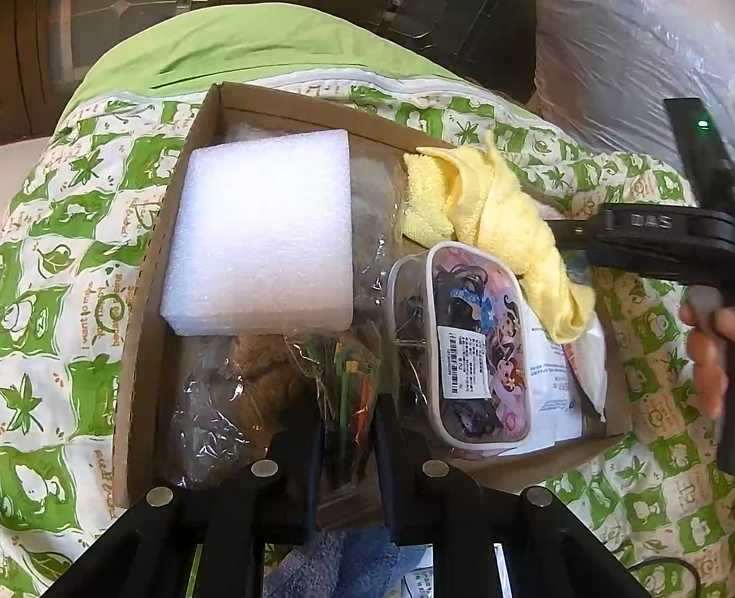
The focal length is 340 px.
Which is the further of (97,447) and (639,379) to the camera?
(639,379)

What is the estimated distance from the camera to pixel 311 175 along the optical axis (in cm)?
11.7

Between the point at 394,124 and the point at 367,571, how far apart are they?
0.23 m

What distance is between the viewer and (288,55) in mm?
223

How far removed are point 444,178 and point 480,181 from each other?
0.02 meters

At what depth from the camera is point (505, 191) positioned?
18.3 cm

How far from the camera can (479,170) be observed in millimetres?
182

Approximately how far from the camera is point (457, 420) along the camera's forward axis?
12.1 centimetres

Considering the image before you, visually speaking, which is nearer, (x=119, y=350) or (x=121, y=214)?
(x=119, y=350)

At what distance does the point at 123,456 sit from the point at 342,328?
79mm

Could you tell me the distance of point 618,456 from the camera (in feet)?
0.62

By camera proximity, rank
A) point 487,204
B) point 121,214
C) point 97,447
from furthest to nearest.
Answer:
point 487,204, point 121,214, point 97,447

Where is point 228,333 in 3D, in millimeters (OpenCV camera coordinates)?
(-46, 11, 107)

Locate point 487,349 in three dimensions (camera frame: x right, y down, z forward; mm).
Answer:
(53, 22, 144)

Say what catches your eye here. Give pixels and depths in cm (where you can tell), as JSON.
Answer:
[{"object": "blue towel", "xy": [328, 583], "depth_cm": 8.8}, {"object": "white foam block", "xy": [261, 232], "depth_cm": 11.0}, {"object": "yellow towel", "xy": [496, 210], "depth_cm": 17.9}, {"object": "plastic-wrapped pillow", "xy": [630, 53]}, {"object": "cardboard box", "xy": [144, 271], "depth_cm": 9.4}, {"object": "green-and-white quilt", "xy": [44, 293]}]

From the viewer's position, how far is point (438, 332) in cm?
13.1

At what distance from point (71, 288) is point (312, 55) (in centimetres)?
24.4

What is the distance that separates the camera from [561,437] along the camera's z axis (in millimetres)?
178
